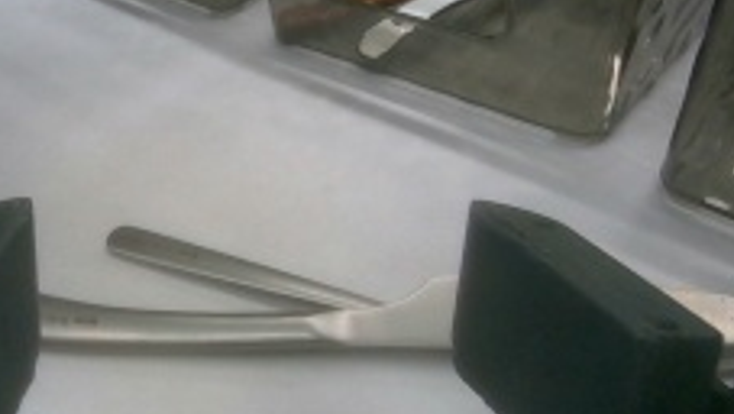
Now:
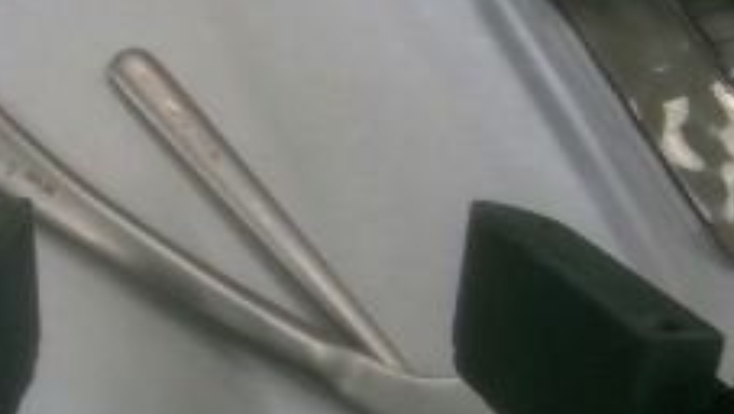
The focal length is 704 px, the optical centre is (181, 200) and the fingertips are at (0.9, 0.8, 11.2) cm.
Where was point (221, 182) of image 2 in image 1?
[203, 267]
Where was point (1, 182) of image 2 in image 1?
[61, 334]
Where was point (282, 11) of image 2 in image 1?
[205, 164]
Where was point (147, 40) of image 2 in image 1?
[124, 220]
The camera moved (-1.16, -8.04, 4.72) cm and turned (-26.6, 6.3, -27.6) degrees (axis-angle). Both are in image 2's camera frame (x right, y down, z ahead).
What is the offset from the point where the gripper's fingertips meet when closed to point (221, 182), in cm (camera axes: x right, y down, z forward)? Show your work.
Same point in image 1: (203, 267)
Lens distortion: small
Without the rotation = (203, 267) rotated by (26.6, -6.3, 27.6) degrees = (173, -76)
Disparity in y = -76 - 182 = -258 px
Pixels from centre = -76 - 200 = -276 px
Depth = (focal length × move down - pixels from centre × move ahead) / disparity = (704 × (-8.04) - (-276) × 4.72) / (-258) = (-5660.16 - (-1302.72)) / (-258) = -4357.44 / (-258) = 16.9 cm
Right of the camera = (x - centre x) × depth / focal length = (221 - 181) × 16.9 / 704 = 1.0 cm
Down from the camera = (y - centre y) × depth / focal length = (182 - 200) × 16.9 / 704 = -0.4 cm
From the fingertips = (right, down, depth) - fingertips = (1.0, -0.4, 16.9) - (0.9, 0.8, 11.2) = (0.1, -1.2, 5.7) cm
If I closed now, would that point be between the fingertips? no
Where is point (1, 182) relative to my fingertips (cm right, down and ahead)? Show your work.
Same point in image 1: (61, 334)
Lens distortion: small
Without the rotation = (61, 334) rotated by (26.6, -6.3, 27.6) degrees = (4, -85)
Disparity in y = -85 - 182 = -267 px
Pixels from centre = -85 - 200 = -285 px
Depth = (focal length × move down - pixels from centre × move ahead) / disparity = (704 × (-8.04) - (-285) × 4.72) / (-267) = (-5660.16 - (-1345.2)) / (-267) = -4314.96 / (-267) = 16.2 cm
Right of the camera = (x - centre x) × depth / focal length = (1 - 181) × 16.2 / 704 = -4.1 cm
Down from the camera = (y - centre y) × depth / focal length = (182 - 200) × 16.2 / 704 = -0.4 cm
From the fingertips = (right, down, depth) - fingertips = (-4.1, -0.4, 16.2) - (0.9, 0.8, 11.2) = (-5.0, -1.2, 5.0) cm
If I closed now, would that point be between the fingertips? no
